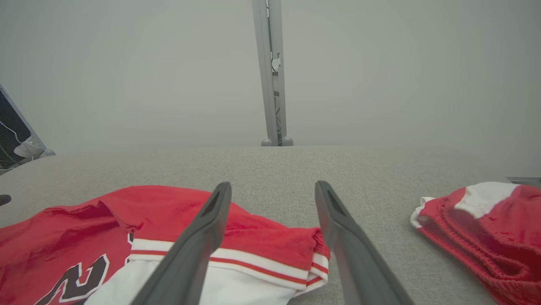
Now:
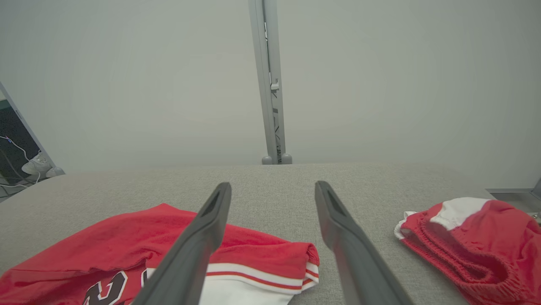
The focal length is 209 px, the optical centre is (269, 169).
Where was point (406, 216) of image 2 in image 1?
[424, 202]
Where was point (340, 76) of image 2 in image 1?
[347, 52]
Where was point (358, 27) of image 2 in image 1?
out of view
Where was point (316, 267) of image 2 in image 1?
[324, 258]
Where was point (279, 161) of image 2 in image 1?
[279, 144]
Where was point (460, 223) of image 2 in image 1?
[487, 211]
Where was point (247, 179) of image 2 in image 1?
[245, 161]
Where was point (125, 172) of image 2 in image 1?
[114, 153]
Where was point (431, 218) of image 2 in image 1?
[455, 205]
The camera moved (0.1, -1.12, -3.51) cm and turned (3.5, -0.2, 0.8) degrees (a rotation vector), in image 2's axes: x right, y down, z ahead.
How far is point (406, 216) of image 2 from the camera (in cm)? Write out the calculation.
In image 1: (424, 202)
Lens distortion: small
Corrected for the turn = (424, 202) rotated by (-3.5, 0.2, -0.8) degrees = (427, 213)
Parallax in x = 427 - 406 = 21 px
Pixels from centre = 427 - 269 = 158 px
Depth = (focal length · move right - pixels from centre · move ahead) / parallax = (209 · 0.1 - 158 · (-3.51)) / 21 = (20.9 - (-554.58)) / 21 = 575.48 / 21 = 27.4 cm
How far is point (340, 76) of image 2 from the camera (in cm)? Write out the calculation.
In image 1: (347, 52)
Lens distortion: small
Corrected for the turn = (347, 52) rotated by (-3.5, 0.2, -0.8) degrees = (344, 67)
Parallax in y = 67 - 76 = -9 px, too small to triangulate
Depth ≈ 61.7 cm
